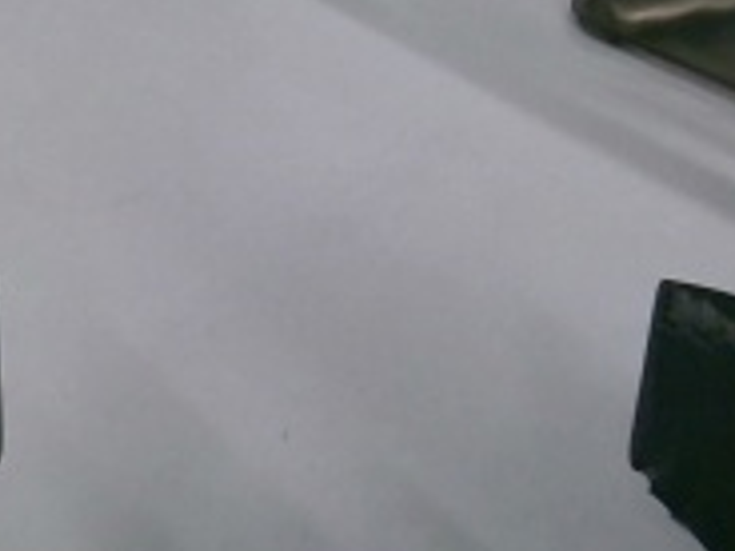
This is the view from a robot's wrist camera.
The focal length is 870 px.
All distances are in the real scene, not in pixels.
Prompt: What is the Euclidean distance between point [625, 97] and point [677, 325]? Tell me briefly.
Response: Point [677, 325] lies at a distance from point [625, 97] of about 10.8cm.

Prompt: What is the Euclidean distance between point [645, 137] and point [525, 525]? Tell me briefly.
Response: Point [525, 525] lies at a distance from point [645, 137] of about 8.8cm.

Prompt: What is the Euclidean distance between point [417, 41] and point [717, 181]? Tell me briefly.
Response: Point [717, 181] lies at a distance from point [417, 41] of about 7.0cm.

